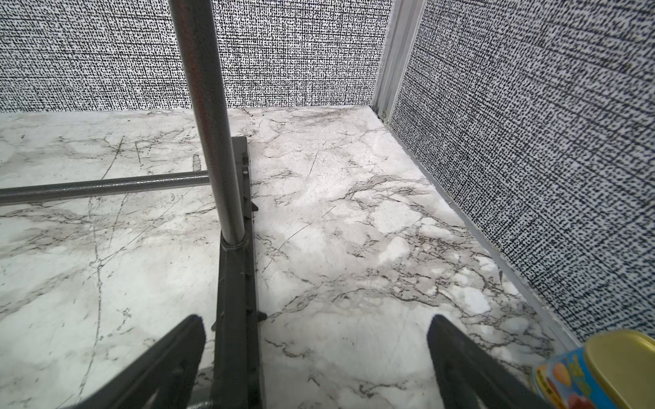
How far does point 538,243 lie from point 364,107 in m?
0.320

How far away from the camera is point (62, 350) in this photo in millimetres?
144

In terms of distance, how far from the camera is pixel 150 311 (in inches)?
6.49

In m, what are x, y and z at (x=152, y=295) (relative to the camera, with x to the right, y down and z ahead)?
(-0.135, 0.065, 0.173)

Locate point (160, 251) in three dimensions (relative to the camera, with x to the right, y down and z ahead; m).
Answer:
(-0.147, 0.038, 0.198)

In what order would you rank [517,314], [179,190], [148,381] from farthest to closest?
[179,190] > [517,314] > [148,381]

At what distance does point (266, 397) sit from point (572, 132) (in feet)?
1.091

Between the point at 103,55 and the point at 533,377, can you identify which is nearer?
the point at 533,377

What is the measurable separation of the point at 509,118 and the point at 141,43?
512mm

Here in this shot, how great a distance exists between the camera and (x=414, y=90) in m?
0.416

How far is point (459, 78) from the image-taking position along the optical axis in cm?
33.3

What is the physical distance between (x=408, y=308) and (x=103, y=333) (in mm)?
221

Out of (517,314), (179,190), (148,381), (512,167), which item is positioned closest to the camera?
(148,381)

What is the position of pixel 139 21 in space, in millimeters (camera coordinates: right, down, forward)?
(-270, -245, 314)

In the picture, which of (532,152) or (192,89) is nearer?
(192,89)

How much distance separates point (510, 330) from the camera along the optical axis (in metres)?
0.190

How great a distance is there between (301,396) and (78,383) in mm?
134

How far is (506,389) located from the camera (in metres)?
0.066

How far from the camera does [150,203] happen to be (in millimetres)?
232

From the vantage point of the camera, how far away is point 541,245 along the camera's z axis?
0.875 ft

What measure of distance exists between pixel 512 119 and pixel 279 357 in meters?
0.333

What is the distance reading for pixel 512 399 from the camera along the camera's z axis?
6.4 cm

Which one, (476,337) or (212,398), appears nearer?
(212,398)
